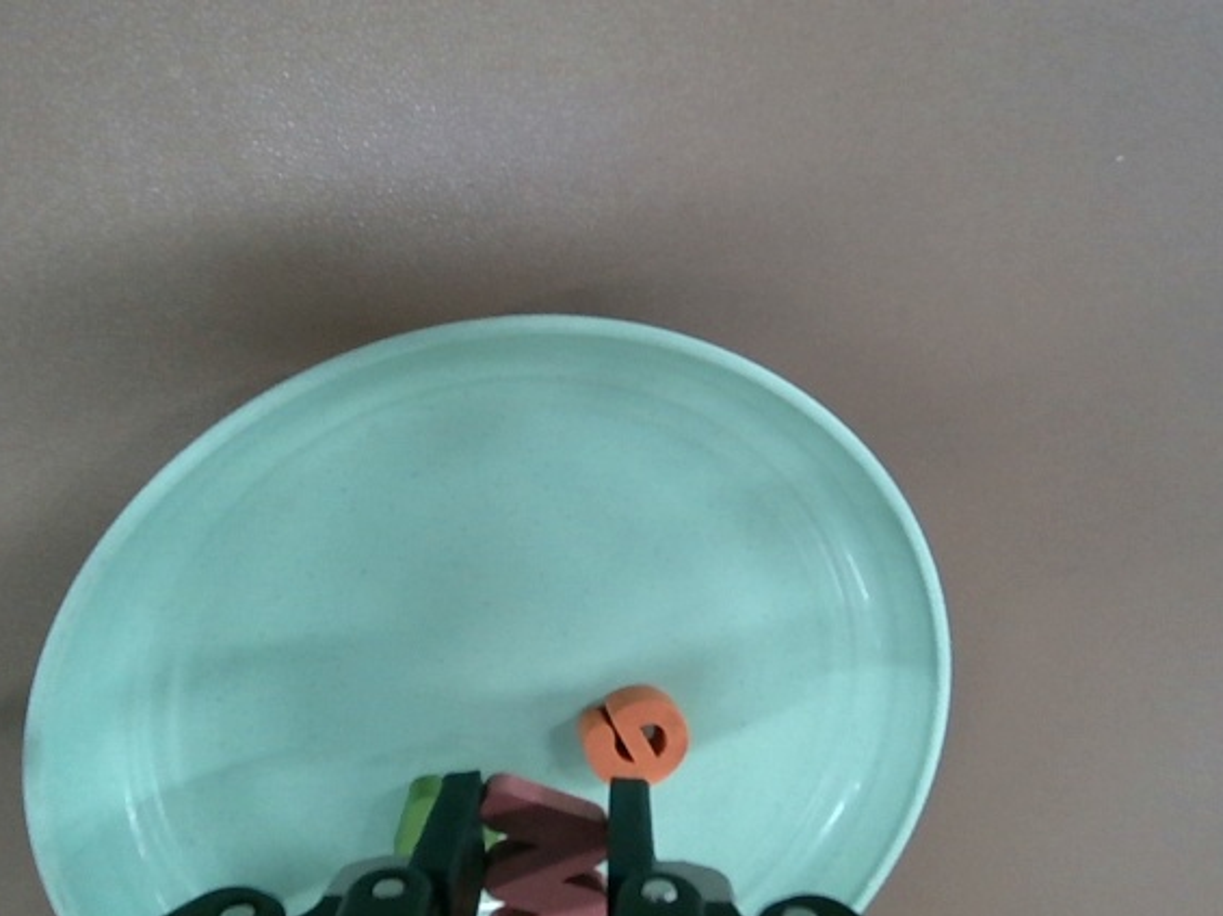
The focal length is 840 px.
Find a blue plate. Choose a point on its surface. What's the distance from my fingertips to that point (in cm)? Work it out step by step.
Where the fingertips would meet: at (549, 828), depth: about 16.4 cm
Blue plate: at (472, 529), depth: about 18.5 cm
Forward = object depth - fingertip depth = 18.5 - 16.4 = 2.1 cm
Right of the fingertips: about -1.8 cm
Down from the fingertips: about -5.8 cm
Total distance = sqrt(forward^2 + right^2 + down^2) = sqrt(2.1^2 + (-1.8)^2 + (-5.8)^2) = 6.4 cm
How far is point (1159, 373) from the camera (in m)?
0.22
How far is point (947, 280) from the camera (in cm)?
19.5
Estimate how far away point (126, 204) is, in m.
0.15
